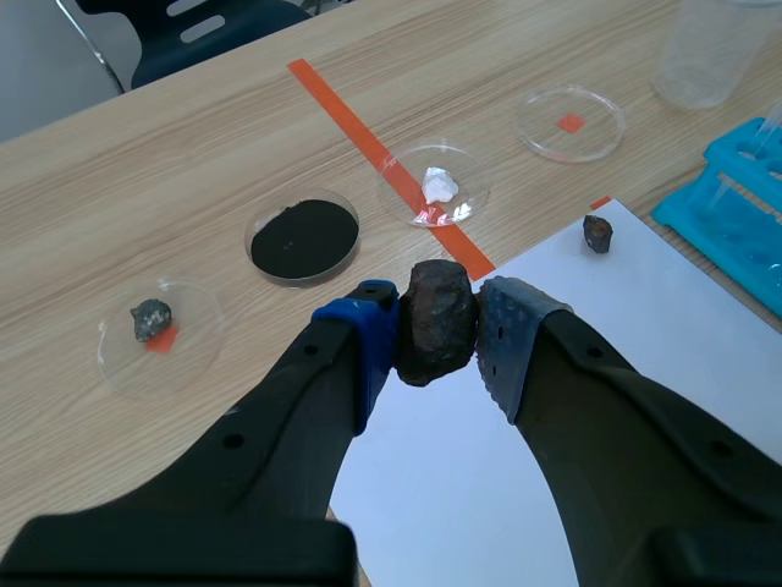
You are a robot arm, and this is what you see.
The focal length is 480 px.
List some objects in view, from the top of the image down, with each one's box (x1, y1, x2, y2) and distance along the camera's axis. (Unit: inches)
1. clear plastic cup: [652, 0, 782, 109], 15.0 in
2. dark chair: [76, 0, 310, 88], 41.0 in
3. orange tape strip: [288, 59, 495, 280], 14.4 in
4. clear petri dish: [519, 86, 626, 163], 16.6 in
5. blue test tube rack: [652, 119, 782, 317], 13.4 in
6. clear petri dish: [378, 138, 491, 227], 15.6 in
7. white crumpled piece: [422, 168, 459, 204], 14.8 in
8. petri dish with black powder: [246, 188, 359, 287], 14.6 in
9. white paper sheet: [332, 202, 782, 587], 10.8 in
10. clear petri dish: [98, 278, 225, 400], 12.8 in
11. gray rock: [131, 298, 172, 342], 12.8 in

